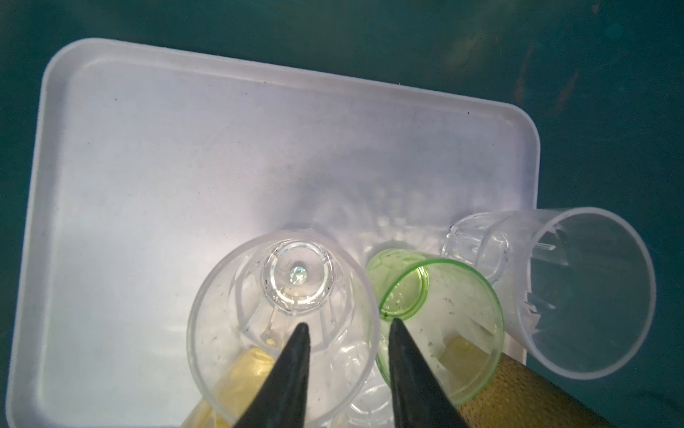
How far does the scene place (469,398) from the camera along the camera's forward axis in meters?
0.134

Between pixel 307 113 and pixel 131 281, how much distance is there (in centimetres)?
18.2

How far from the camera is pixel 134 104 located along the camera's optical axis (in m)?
0.180

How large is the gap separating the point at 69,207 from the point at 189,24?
15.8cm

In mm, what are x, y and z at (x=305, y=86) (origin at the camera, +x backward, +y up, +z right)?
(-192, 98, -30)

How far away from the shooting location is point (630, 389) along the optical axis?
0.241m

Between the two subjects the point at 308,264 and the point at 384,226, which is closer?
the point at 308,264

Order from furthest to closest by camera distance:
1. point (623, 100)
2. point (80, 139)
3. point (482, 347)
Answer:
point (623, 100) → point (80, 139) → point (482, 347)

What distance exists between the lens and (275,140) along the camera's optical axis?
0.631 feet

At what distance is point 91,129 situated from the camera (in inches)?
7.03

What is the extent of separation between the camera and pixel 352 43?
0.644 ft

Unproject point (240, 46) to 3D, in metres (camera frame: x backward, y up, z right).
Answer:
(-0.187, 0.127, -0.082)

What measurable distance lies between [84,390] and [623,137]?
19.89 inches

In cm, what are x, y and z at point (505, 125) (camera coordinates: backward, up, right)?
(-21.2, 7.5, 14.9)

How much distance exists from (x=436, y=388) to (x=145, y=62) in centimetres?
25.8

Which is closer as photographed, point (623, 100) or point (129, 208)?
point (129, 208)

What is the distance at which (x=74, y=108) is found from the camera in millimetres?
175

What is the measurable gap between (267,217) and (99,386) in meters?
0.168

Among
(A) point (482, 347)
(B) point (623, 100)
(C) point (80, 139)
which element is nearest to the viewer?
(A) point (482, 347)

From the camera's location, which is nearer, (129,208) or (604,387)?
(129,208)

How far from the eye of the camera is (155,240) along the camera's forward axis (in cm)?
18.9

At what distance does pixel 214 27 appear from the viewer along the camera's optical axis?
0.185 m

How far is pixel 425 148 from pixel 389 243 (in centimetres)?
8.3
